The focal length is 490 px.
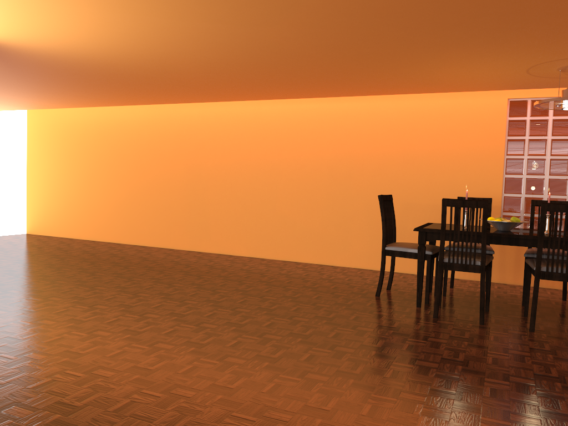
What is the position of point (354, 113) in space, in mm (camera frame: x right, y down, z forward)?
(736, -1031, 5123)

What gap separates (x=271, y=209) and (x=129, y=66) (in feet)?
7.68

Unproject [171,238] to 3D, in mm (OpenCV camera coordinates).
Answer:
(-1408, 315, 6138)

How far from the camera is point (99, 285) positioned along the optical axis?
3.89 metres

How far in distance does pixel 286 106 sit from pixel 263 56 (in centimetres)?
210

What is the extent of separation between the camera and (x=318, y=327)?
2.97 m

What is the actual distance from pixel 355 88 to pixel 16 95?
12.0 ft

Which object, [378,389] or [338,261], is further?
[338,261]

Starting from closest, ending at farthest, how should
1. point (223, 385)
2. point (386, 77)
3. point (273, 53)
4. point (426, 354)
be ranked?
point (223, 385) → point (426, 354) → point (273, 53) → point (386, 77)

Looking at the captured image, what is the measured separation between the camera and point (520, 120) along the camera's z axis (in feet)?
14.8

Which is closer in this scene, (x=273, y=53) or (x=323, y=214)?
(x=273, y=53)

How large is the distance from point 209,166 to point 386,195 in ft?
8.49

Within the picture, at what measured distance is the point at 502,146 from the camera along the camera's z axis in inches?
180

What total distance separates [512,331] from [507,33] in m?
1.75

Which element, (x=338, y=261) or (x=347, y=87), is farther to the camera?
(x=338, y=261)

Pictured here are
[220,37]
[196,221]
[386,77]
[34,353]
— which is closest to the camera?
[34,353]

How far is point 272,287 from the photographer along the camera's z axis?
13.4 feet

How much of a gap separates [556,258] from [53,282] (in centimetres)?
387

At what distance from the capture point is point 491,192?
4.62 metres

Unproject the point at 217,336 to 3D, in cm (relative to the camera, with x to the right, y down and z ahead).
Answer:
(-37, 68, 272)

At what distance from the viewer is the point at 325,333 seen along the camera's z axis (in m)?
2.86

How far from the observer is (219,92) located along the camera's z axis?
4.73 meters

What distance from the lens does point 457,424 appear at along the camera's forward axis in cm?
180
